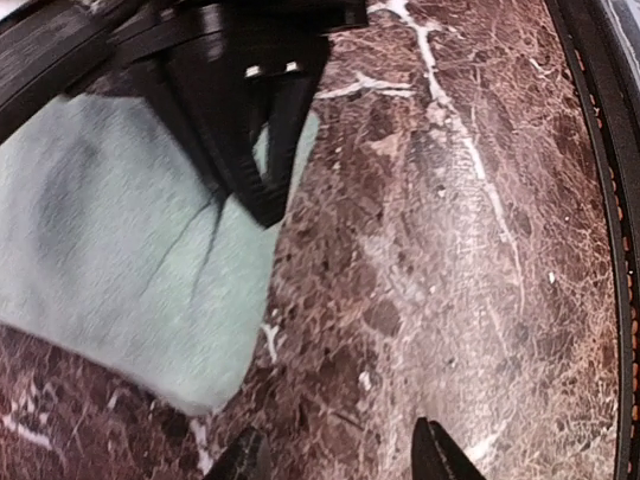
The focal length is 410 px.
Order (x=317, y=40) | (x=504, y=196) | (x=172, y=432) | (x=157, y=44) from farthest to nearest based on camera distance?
(x=504, y=196) > (x=172, y=432) > (x=317, y=40) > (x=157, y=44)

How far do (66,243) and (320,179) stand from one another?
13.2 cm

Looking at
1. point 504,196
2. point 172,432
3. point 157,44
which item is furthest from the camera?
point 504,196

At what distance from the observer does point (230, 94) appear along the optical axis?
4.76 inches

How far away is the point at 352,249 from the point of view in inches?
7.34

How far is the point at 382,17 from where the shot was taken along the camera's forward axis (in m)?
0.220

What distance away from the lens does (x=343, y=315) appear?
0.179 metres

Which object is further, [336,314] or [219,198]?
[336,314]

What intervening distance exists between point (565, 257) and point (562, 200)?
31mm

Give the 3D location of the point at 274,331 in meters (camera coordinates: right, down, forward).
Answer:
(-0.020, 0.041, 0.179)

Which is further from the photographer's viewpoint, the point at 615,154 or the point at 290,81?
the point at 615,154

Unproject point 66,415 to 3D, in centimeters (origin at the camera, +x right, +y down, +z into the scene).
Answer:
(-13.1, 9.1, 16.9)

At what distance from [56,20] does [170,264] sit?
4.38 inches

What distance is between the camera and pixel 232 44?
4.38 inches

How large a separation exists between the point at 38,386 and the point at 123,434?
0.057 metres

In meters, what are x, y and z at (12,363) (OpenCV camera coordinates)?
(-0.171, 0.070, 0.175)

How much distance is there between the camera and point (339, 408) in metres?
0.169

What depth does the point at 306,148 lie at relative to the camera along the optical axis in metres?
0.185

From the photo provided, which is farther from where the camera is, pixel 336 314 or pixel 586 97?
pixel 586 97

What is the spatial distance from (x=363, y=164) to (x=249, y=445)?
147mm

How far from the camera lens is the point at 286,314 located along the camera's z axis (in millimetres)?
180

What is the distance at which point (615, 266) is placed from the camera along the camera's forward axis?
0.590 ft

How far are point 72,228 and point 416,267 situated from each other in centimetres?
16.9
